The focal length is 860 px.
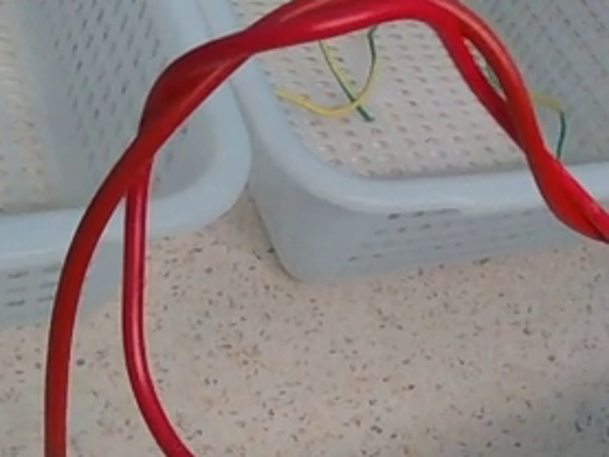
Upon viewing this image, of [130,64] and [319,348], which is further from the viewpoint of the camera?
[319,348]

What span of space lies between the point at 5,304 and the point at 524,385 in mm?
224

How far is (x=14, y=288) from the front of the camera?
292mm

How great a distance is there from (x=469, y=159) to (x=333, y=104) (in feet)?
0.262

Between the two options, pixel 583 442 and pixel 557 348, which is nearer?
pixel 583 442

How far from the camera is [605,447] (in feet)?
1.221

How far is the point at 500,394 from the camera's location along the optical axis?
1.236ft

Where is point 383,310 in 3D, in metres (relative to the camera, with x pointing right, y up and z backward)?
(0.037, -0.038, -0.392)

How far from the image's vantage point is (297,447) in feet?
1.102

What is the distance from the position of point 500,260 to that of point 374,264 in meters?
0.086

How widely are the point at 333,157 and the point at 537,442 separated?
0.566 ft

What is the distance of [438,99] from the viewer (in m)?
0.492

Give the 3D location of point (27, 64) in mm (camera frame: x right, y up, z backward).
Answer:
(-131, 77, -425)

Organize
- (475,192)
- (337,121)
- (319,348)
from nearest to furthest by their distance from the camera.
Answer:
(475,192), (319,348), (337,121)

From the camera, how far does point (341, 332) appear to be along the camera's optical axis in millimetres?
378

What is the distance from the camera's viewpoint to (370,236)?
0.338 meters

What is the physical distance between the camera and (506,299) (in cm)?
41.4

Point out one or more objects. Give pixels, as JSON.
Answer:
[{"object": "red cable", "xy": [324, 7]}]
